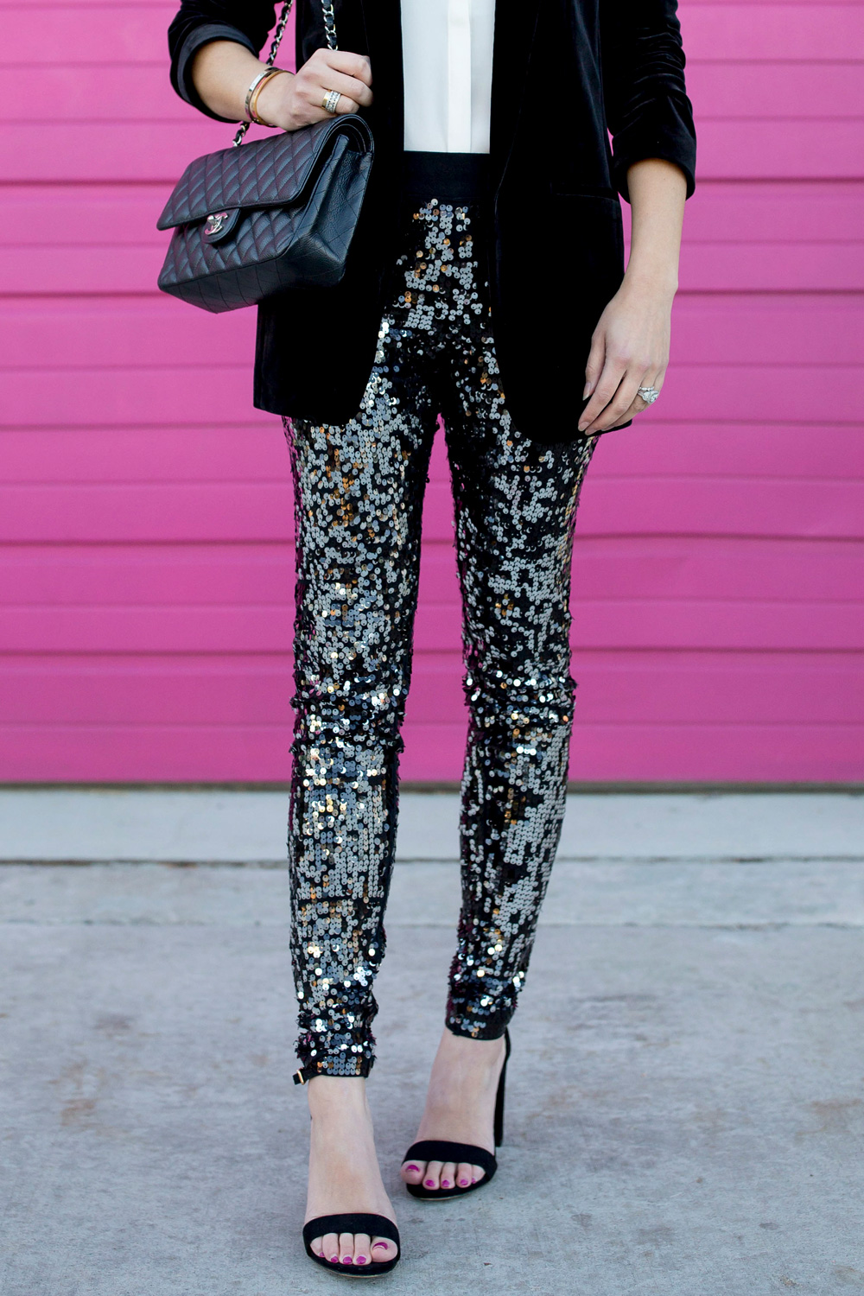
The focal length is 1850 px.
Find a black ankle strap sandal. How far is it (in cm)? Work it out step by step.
Pixel: (461, 1150)
Edges: (425, 1197), (509, 1033)
Size in pixels = √((509 − 425)² + (1197 − 1033)²) = 184 px
Physical size ≈ 19.5 cm
Depth = focal length × physical size / size in pixels = 1850 × 19.5 / 184 = 196.1 cm
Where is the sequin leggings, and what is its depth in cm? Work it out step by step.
Pixel: (376, 650)
Edges: (363, 1070), (454, 209)
Size in pixels = √((454 − 363)² + (1070 − 209)²) = 866 px
Physical size ≈ 87.5 cm
Depth = focal length × physical size / size in pixels = 1850 × 87.5 / 866 = 186.9 cm
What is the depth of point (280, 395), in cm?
180.5
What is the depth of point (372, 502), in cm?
182.3
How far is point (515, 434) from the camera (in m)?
1.84
